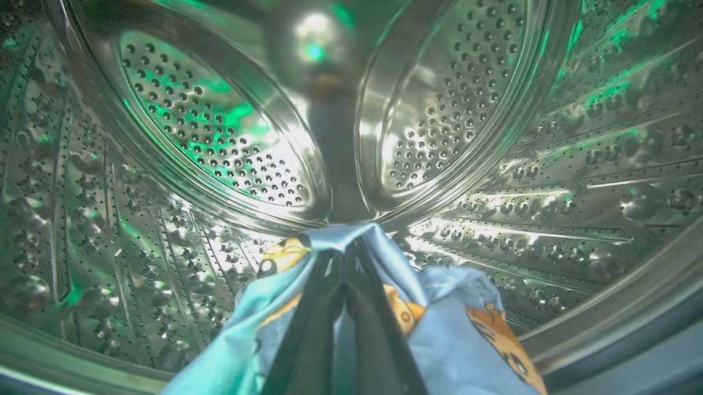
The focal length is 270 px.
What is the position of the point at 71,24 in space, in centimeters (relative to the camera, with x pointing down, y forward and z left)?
(-15.6, 23.4, 25.9)

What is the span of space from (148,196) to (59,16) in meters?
0.182

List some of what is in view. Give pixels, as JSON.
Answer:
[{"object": "steel drum", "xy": [219, 137]}, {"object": "clothes", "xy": [467, 351]}]

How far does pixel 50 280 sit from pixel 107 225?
0.069 m

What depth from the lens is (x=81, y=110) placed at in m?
0.255

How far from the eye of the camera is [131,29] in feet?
0.831

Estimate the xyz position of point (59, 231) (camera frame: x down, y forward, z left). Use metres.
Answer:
(0.032, 0.206, 0.232)

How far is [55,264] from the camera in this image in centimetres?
19.4

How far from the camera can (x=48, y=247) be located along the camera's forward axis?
19.5 centimetres

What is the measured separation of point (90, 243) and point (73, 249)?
1.5 centimetres

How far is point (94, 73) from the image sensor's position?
0.852ft

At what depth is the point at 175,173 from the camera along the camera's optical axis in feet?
1.041

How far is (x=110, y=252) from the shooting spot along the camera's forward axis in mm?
237

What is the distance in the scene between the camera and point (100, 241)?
9.24 inches

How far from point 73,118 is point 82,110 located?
0.014 m
